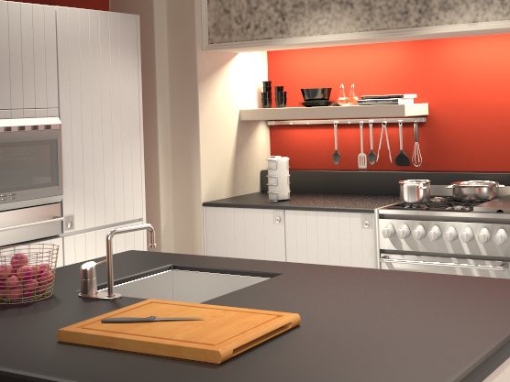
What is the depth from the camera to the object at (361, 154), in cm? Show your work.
Edges: (361, 120), (361, 168)
True span across the view ≈ 35.7 cm
Span in pixels = 168 - 120 = 48 px
Focal length ≈ 810 px
Depth = focal length · true span / span in pixels = 810 · 35.7 / 48 = 602.4 cm
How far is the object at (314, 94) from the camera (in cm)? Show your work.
Edges: (301, 91), (331, 90)
True span across the view ≈ 22.2 cm
Span in pixels = √((331 - 301)² + (91 - 90)²) = 30 px
Depth = focal length · true span / span in pixels = 810 · 22.2 / 30 = 599.4 cm
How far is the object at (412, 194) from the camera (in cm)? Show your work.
Edges: (400, 192), (430, 193)
True span across the view ≈ 18.8 cm
Span in pixels = √((430 - 400)² + (193 - 192)²) = 30 px
Depth = focal length · true span / span in pixels = 810 · 18.8 / 30 = 507.6 cm
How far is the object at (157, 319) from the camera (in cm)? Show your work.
Edges: (100, 320), (202, 318)
True span across the view ≈ 29.3 cm
Span in pixels = √((202 - 100)² + (320 - 318)²) = 102 px
Depth = focal length · true span / span in pixels = 810 · 29.3 / 102 = 232.7 cm
